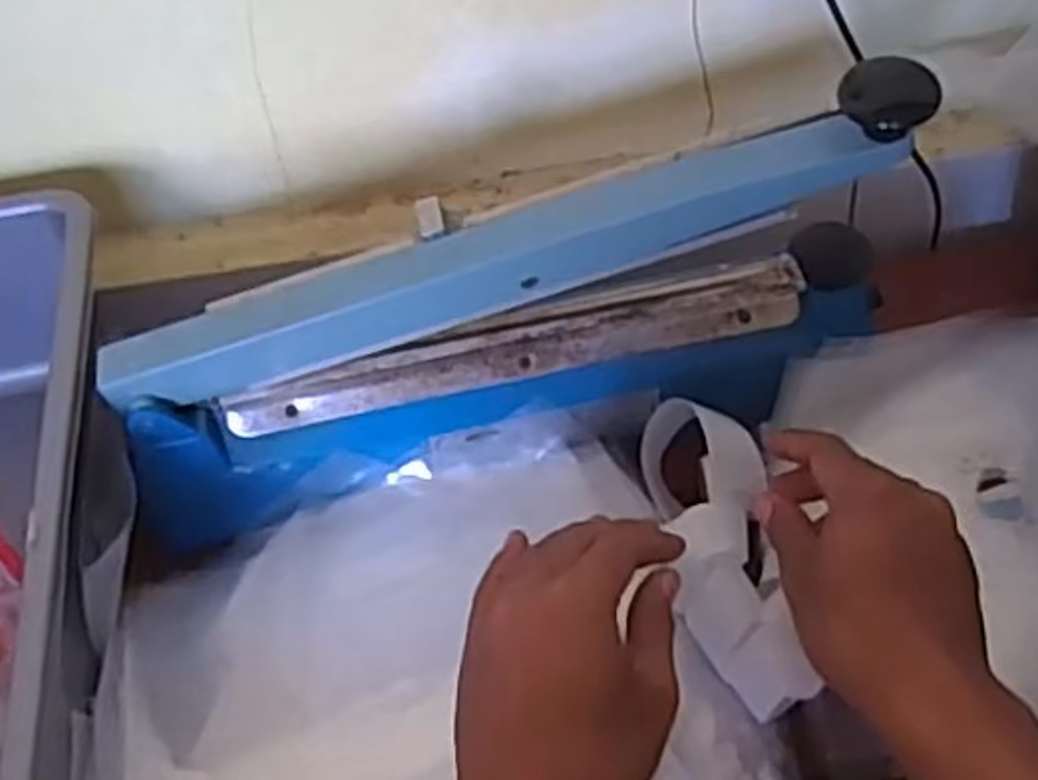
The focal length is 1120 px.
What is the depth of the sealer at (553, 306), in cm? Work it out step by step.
Opposite edges: (109, 402), (940, 94)
True size ≈ 44.1 cm
Size in pixels = √((940 - 109)² + (402 - 94)²) = 886 px
Distance = focal length × true size / size in pixels = 1120 × 44.1 / 886 = 55.7 cm
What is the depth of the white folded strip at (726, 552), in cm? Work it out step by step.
Opposite edges: (684, 399), (769, 723)
True size ≈ 16.6 cm
Size in pixels = √((769 - 684)² + (723 - 399)²) = 335 px
Distance = focal length × true size / size in pixels = 1120 × 16.6 / 335 = 55.5 cm
